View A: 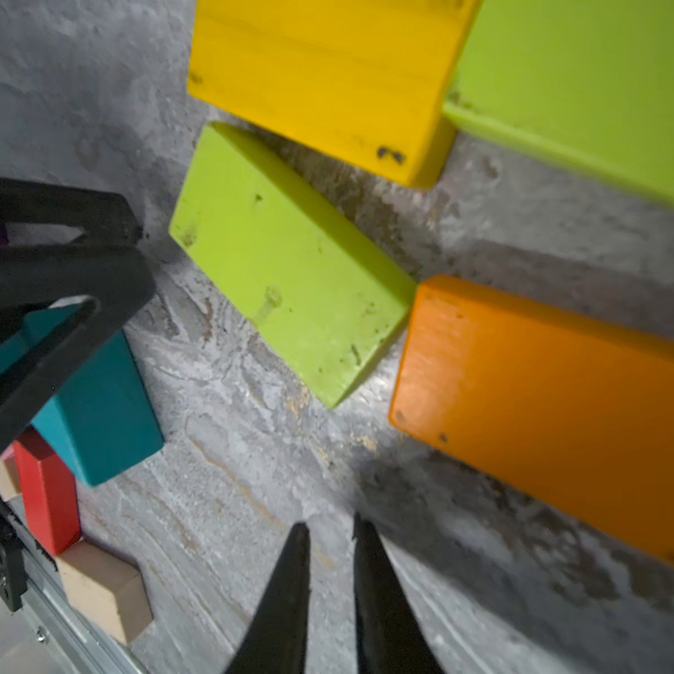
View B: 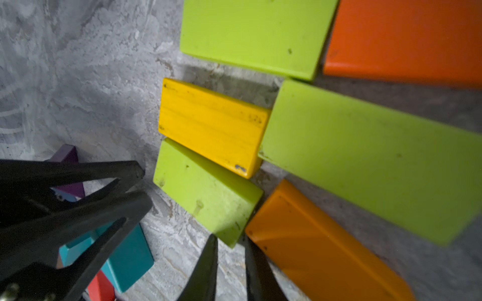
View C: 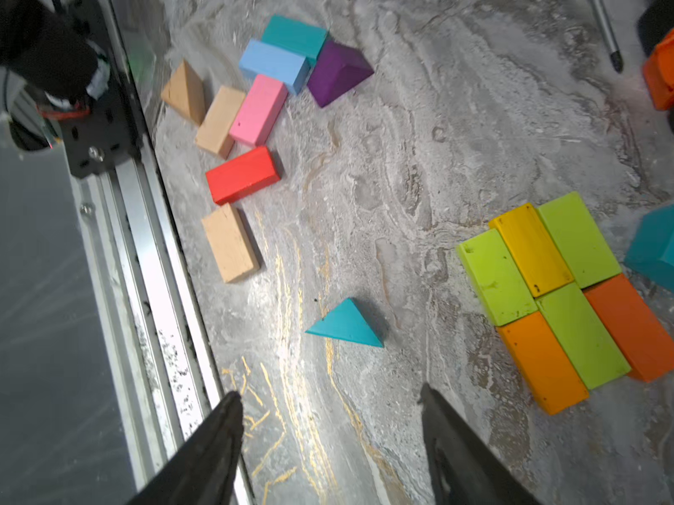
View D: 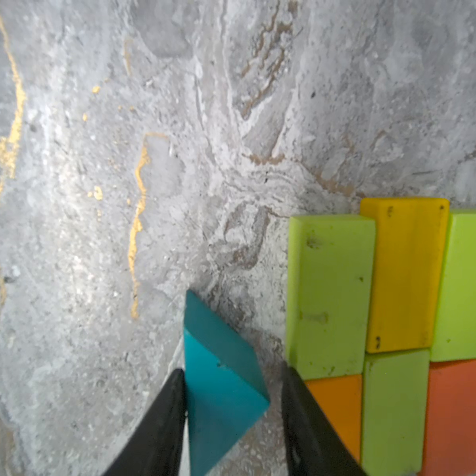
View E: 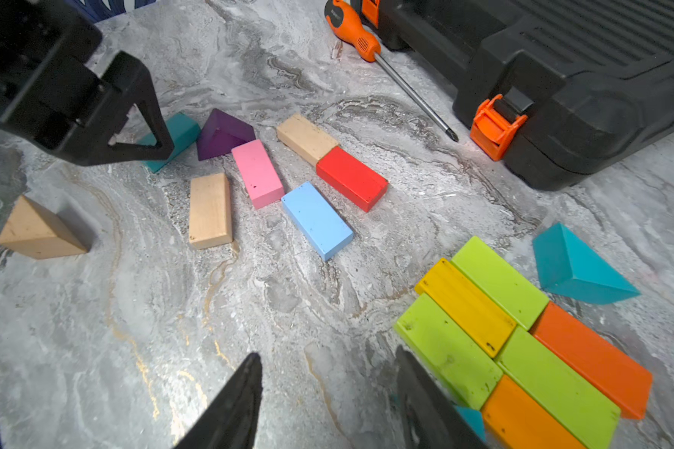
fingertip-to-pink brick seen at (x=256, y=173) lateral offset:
left by 6.7 cm
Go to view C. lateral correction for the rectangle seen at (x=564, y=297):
right
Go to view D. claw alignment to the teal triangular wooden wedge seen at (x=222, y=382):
left by 0.5 cm, up by 0.9 cm
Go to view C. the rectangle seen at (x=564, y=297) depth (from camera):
19.8 cm
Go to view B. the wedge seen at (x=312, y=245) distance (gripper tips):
4.5 cm
